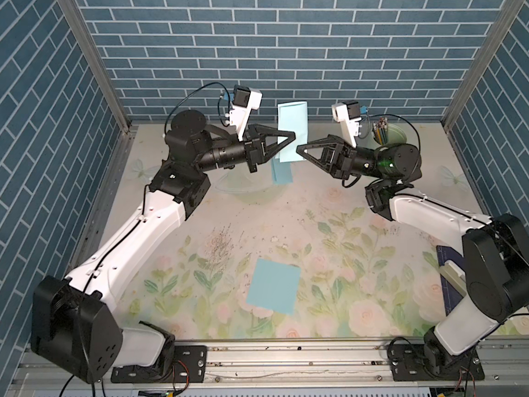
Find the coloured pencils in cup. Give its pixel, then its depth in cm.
(379, 128), 98.1 cm
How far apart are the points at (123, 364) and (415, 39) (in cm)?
105.2
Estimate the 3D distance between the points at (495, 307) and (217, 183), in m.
0.78
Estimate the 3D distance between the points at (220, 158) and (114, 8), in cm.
63.1
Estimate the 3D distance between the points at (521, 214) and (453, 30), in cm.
55.1
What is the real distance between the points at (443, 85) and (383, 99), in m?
0.20
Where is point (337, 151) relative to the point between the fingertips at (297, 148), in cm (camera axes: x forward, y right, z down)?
-0.7, 7.7, 0.5
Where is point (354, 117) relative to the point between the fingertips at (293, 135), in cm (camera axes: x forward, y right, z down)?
0.6, 11.6, -3.5
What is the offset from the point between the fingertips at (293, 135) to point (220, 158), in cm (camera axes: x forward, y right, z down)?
-4.3, -13.4, 4.2
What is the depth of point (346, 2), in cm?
92.6
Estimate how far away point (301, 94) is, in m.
1.17
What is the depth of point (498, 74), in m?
1.01
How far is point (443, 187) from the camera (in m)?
1.07
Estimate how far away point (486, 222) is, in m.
0.51
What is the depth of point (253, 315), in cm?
81.9
